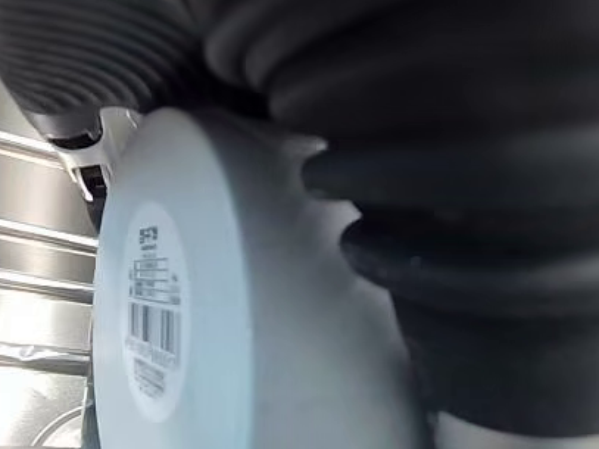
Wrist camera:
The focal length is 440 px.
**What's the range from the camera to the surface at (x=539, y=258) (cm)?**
I'd estimate 5.4 centimetres.

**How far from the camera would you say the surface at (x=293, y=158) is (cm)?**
I'd say 7.5 centimetres.

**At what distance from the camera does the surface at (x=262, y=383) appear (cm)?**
6.4 centimetres from the camera.

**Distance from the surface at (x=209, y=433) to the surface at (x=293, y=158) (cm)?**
It's about 4.8 centimetres.

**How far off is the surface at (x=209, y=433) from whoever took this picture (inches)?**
About 2.7 inches from the camera.

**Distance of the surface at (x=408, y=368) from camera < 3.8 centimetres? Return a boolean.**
false

